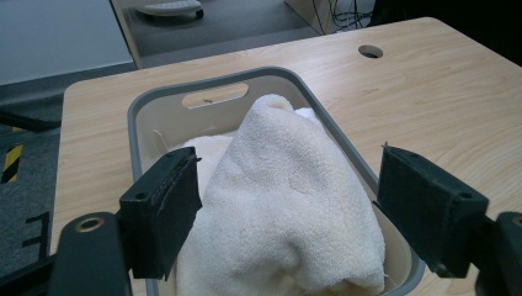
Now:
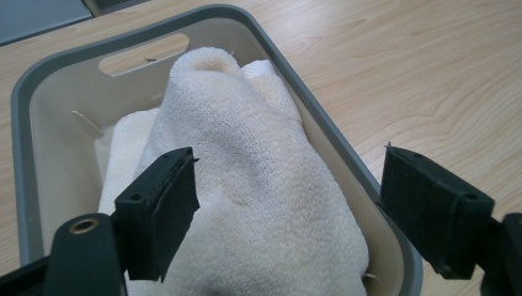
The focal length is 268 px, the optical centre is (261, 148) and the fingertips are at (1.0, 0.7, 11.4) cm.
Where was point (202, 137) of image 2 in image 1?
[277, 149]
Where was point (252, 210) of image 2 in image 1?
[313, 196]
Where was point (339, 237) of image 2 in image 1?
[368, 224]
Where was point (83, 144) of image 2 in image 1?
[155, 156]
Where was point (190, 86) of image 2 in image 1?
[269, 116]
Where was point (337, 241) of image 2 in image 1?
[367, 226]
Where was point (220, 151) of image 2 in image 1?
[289, 159]
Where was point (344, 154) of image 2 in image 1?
[367, 177]
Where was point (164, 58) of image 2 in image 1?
[223, 100]
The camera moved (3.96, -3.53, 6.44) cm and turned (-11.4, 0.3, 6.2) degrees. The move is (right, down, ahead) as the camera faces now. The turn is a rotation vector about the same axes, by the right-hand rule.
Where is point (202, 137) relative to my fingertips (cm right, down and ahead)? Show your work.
Match in image 1: (277, 149)
Lens distortion: small
Without the rotation = (277, 149) rotated by (11.4, -0.3, -6.2) degrees = (273, 93)
Disparity in x = 273 - 202 = 71 px
Pixels from centre = 273 - 261 = 12 px
Depth = (focal length × move right - pixels from centre × move ahead) / disparity = (268 × 3.96 - 12 × 6.44) / 71 = (1061.28 - 77.28) / 71 = 984 / 71 = 13.9 cm
Right of the camera = (x - centre x) × depth / focal length = (202 - 261) × 13.9 / 268 = -3.1 cm
Down from the camera = (y - centre y) × depth / focal length = (137 - 148) × 13.9 / 268 = -0.6 cm
Offset = (right, down, depth) - fingertips = (-3.1, -0.6, 13.9) - (1.0, 0.7, 11.4) = (-4.1, -1.3, 2.5) cm
Between the fingers? no
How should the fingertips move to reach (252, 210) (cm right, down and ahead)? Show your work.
Match in image 1: (313, 196)
Lens distortion: small
Without the rotation = (313, 196) rotated by (11.4, -0.3, -6.2) degrees = (313, 137)
Disparity in y = 137 - 210 = -73 px
Pixels from centre = 137 - 148 = -11 px
Depth = (focal length × move down - pixels from centre × move ahead) / disparity = (268 × (-3.53) - (-11) × 6.44) / (-73) = (-946.04 - (-70.84)) / (-73) = -875.2 / (-73) = 12.0 cm
Right of the camera = (x - centre x) × depth / focal length = (252 - 261) × 12.0 / 268 = -0.4 cm
Down from the camera = (y - centre y) × depth / focal length = (210 - 148) × 12.0 / 268 = 2.8 cm
Offset = (right, down, depth) - fingertips = (-0.4, 2.8, 12.0) - (1.0, 0.7, 11.4) = (-1.4, 2.1, 0.6) cm
Between the fingers? no
